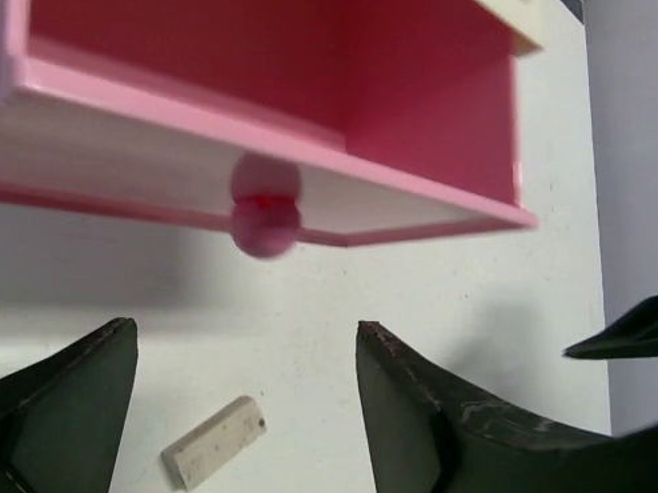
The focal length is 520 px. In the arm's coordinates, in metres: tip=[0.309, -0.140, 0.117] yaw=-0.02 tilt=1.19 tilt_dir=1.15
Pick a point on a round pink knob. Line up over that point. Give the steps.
Round pink knob: at (265, 220)
Where the gripper would land: (86, 336)
Offset right in the picture ≈ -0.012 m, ignoring height (the point only appears right of the landing spot because of the viewpoint)
Offset up in the picture ≈ 0.027 m
Picture right, in the arm's axes = (cos(yaw), sin(yaw)) = (cos(-0.02), sin(-0.02)) = (1.000, -0.020)
Picture up, in the arm's axes = (-sin(yaw), cos(yaw)) = (0.020, 1.000)
Move = offset right · picture right + offset up · picture up = -0.012 · (1.000, -0.020) + 0.027 · (0.020, 1.000) = (-0.011, 0.027) m
Target = tip + move = (0.309, -0.140) + (-0.011, 0.027) = (0.298, -0.113) m
Distance to move = √((-0.011)² + 0.027²) = 0.029 m
Lined up already (within 0.02 m)? 0.029 ≥ 0.02, so no
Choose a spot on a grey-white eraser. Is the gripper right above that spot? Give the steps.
Grey-white eraser: at (217, 440)
Where the gripper would land: (86, 336)
Offset right in the picture ≈ 0.065 m
Offset up in the picture ≈ -0.049 m
Picture right, in the arm's axes = (cos(yaw), sin(yaw)) = (cos(-0.02), sin(-0.02)) = (1.000, -0.020)
Picture up, in the arm's axes = (-sin(yaw), cos(yaw)) = (0.020, 1.000)
Move = offset right · picture right + offset up · picture up = 0.065 · (1.000, -0.020) + (-0.049) · (0.020, 1.000) = (0.064, -0.050) m
Target = tip + move = (0.309, -0.140) + (0.064, -0.050) = (0.373, -0.190) m
Distance to move = √(0.064² + (-0.050)²) = 0.081 m
Lined up (within 0.02 m)? 0.081 ≥ 0.02, so no
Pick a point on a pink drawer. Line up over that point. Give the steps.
Pink drawer: at (183, 87)
Where the gripper would land: (86, 336)
Offset right in the picture ≈ -0.006 m, ignoring height (the point only appears right of the landing spot because of the viewpoint)
Offset up in the picture ≈ 0.082 m
Picture right, in the arm's axes = (cos(yaw), sin(yaw)) = (cos(-0.02), sin(-0.02)) = (1.000, -0.020)
Picture up, in the arm's axes = (-sin(yaw), cos(yaw)) = (0.020, 1.000)
Move = offset right · picture right + offset up · picture up = -0.006 · (1.000, -0.020) + 0.082 · (0.020, 1.000) = (-0.004, 0.082) m
Target = tip + move = (0.309, -0.140) + (-0.004, 0.082) = (0.305, -0.058) m
Distance to move = √((-0.004)² + 0.082²) = 0.082 m
Lined up already (within 0.02 m)? 0.082 ≥ 0.02, so no
